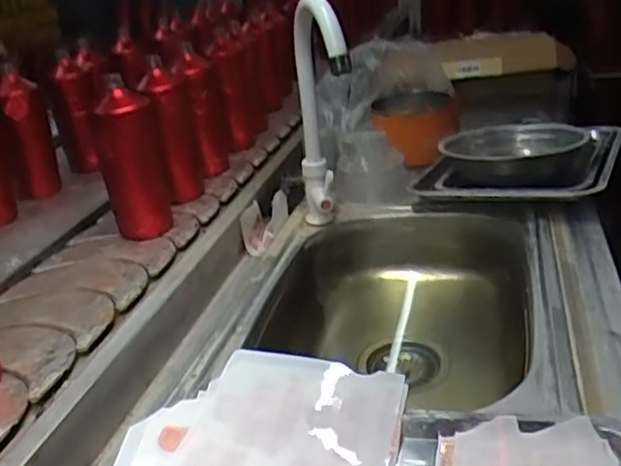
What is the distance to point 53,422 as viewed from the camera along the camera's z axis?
0.553 metres

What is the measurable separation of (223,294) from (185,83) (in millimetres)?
363

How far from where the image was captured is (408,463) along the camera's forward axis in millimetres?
497

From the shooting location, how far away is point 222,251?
90.9 cm

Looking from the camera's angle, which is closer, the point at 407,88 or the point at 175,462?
the point at 175,462

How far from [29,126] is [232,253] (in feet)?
1.430

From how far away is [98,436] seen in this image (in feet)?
1.967

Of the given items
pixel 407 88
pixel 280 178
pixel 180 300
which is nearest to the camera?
pixel 180 300

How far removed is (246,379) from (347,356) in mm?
322

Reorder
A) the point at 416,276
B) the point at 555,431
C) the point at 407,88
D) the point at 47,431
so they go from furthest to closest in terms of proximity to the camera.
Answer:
the point at 407,88, the point at 416,276, the point at 47,431, the point at 555,431

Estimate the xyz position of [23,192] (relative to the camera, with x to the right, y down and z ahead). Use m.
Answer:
(-0.484, -0.069, 1.103)

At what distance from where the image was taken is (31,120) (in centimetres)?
109.4

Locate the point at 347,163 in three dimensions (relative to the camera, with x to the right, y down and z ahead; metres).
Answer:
(0.055, -0.104, 0.984)

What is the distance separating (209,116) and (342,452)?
2.567ft

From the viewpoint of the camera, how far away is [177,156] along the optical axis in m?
1.012

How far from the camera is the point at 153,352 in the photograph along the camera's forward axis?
70.9cm

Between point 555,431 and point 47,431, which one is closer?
point 555,431

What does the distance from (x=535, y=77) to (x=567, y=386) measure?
1107 mm

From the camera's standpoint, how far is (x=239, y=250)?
962mm

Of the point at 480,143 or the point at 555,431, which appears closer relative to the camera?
the point at 555,431

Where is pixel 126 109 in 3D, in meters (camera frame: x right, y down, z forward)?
(-0.242, -0.162, 0.857)

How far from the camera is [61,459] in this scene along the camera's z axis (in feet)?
1.815

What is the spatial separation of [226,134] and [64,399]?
720mm
